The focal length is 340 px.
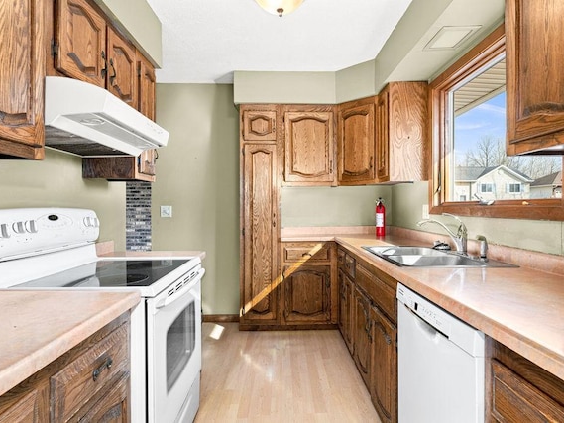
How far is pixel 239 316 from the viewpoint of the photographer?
3.49 metres

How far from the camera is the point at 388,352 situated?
166 centimetres

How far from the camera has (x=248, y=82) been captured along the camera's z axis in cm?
323

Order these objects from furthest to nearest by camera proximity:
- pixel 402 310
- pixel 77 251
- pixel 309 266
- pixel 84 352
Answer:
pixel 309 266 > pixel 77 251 > pixel 402 310 > pixel 84 352

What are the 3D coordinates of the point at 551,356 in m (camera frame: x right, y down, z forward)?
(0.53, 0.28, 0.65)

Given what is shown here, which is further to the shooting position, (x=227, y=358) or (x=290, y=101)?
(x=290, y=101)

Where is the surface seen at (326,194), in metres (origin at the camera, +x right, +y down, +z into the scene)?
(0.47, -0.18, 3.58)

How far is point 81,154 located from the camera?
1.97 meters

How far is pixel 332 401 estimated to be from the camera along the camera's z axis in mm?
2072

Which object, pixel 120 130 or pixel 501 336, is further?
pixel 120 130

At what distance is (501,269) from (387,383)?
2.53ft

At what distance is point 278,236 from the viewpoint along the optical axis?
3.25 m

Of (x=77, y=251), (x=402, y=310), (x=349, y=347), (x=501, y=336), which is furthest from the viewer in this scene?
(x=349, y=347)

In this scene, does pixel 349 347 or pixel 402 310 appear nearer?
pixel 402 310

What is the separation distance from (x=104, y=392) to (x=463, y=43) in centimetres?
240

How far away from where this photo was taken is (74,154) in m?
1.96

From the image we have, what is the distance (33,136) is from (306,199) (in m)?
2.65

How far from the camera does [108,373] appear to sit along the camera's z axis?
1.08 meters

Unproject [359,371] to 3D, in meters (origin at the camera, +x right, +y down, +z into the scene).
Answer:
(0.53, 1.10, 2.33)

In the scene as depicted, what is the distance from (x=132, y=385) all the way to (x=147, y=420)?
18cm

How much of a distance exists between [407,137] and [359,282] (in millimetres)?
1209

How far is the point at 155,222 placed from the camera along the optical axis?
3614 millimetres

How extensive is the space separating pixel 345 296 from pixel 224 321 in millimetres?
1412
